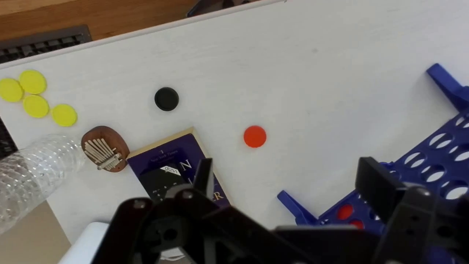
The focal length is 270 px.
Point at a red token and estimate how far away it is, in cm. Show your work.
Position in the image: (254, 133)
Edge pixels: (243, 136), (266, 136)
Apparent size = 266 - 243 = 23 px
Physical size ~ 3.2 cm
Depth = focal length * physical size / apparent size = 270 * 3.2 / 23 = 37.6 cm
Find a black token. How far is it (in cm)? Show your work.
Position in the image: (166, 97)
Edge pixels: (158, 90), (175, 107)
Apparent size = sqrt((175 - 158)**2 + (107 - 90)**2) = 24 px
Physical size ~ 3.1 cm
Depth = focal length * physical size / apparent size = 270 * 3.1 / 24 = 34.9 cm
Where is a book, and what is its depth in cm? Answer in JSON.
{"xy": [176, 152], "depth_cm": 36.2}
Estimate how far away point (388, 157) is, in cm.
38.8
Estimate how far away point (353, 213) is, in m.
0.328
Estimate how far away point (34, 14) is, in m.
0.935
